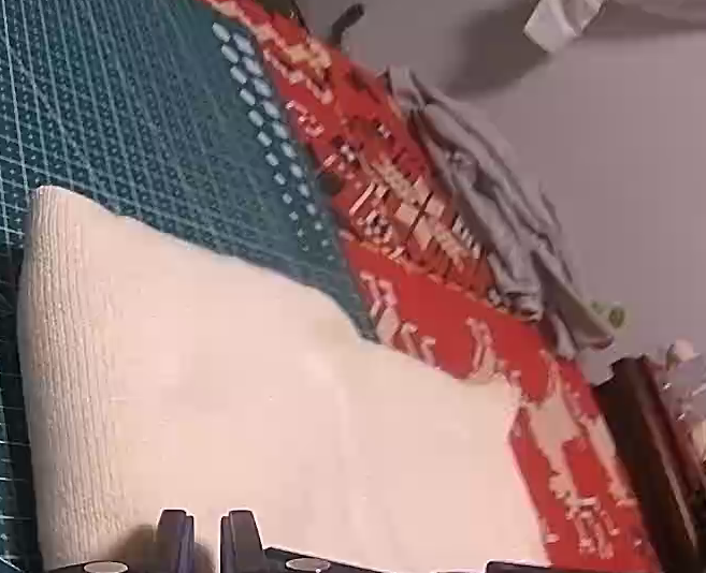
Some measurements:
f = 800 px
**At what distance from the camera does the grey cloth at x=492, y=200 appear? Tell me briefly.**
Looks like 612 millimeters.

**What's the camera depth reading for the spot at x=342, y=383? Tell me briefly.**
Roughly 259 millimeters from the viewpoint.

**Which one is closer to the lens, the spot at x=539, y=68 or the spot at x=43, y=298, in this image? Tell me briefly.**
the spot at x=43, y=298

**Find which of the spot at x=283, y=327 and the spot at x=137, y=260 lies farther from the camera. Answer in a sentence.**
I'd go with the spot at x=283, y=327.

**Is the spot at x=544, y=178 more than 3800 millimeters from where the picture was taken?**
no

